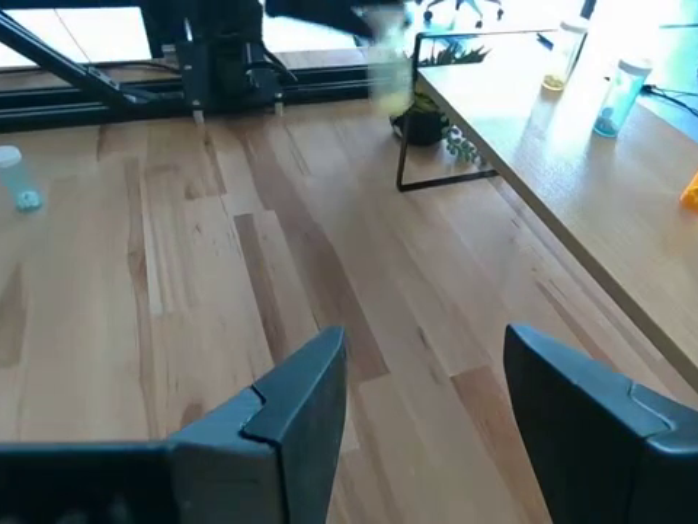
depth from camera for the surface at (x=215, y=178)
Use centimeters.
About 55.7 centimetres
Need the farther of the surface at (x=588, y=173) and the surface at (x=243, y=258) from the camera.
The surface at (x=243, y=258)
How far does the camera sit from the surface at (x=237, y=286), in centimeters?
About 44.5 centimetres
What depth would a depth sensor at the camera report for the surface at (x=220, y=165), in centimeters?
About 57.5 centimetres
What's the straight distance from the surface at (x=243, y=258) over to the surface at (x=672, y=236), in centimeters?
About 36.2 centimetres
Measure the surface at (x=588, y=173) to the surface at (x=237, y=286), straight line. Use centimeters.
About 31.4 centimetres
